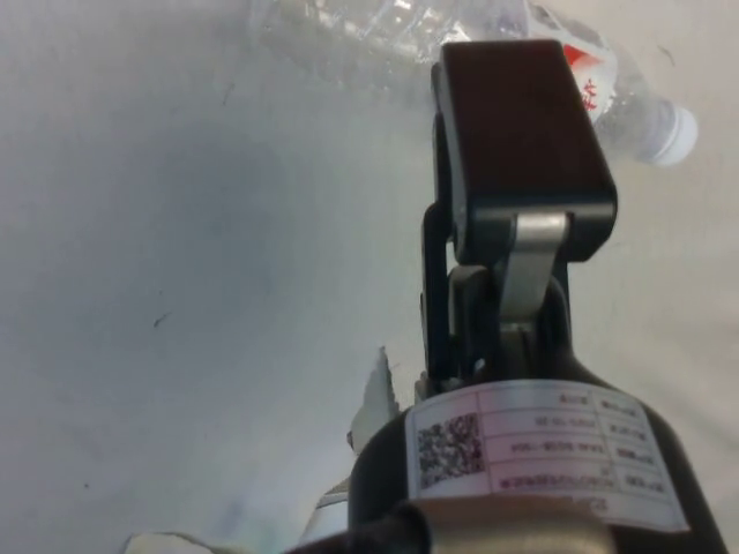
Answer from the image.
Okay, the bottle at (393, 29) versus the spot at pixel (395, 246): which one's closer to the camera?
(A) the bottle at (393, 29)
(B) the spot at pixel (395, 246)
(A) the bottle at (393, 29)
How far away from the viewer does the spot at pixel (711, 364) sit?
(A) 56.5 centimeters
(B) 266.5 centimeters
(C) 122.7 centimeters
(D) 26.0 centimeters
(A) 56.5 centimeters
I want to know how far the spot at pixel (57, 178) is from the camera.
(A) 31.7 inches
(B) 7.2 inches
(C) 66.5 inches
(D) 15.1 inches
(D) 15.1 inches
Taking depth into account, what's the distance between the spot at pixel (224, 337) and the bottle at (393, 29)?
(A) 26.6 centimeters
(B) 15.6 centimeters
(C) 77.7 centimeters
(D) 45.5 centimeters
(A) 26.6 centimeters
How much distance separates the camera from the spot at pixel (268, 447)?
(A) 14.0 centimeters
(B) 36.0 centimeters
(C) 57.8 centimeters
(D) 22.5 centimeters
(C) 57.8 centimeters
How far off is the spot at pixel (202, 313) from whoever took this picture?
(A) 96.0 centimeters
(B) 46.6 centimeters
(B) 46.6 centimeters
